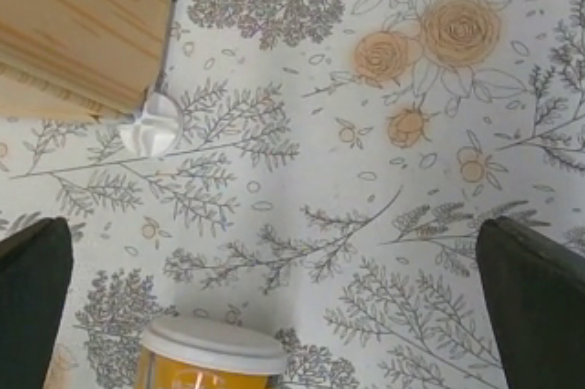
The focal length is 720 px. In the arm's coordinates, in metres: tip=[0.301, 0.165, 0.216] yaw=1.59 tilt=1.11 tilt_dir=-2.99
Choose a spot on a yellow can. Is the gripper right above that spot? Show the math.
Yellow can: at (209, 373)
Spot straight below the gripper: (397, 269)
Error right in the picture ~ -0.071 m
Error up in the picture ~ -0.044 m
Picture right, in the arm's axes = (cos(yaw), sin(yaw)) = (cos(1.59), sin(1.59)) = (-0.019, 1.000)
Picture up, in the arm's axes = (-sin(yaw), cos(yaw)) = (-1.000, -0.019)
Move = error right * picture right + error up * picture up = -0.071 * (-0.019, 1.000) + (-0.044) * (-1.000, -0.019) = (0.045, -0.070) m
New position = tip + move = (0.301, 0.165) + (0.045, -0.070) = (0.346, 0.095) m
Distance to move = sqrt(0.045**2 + (-0.070)**2) = 0.083 m
Lined up (within 0.02 m)? 0.083 >= 0.02, so no
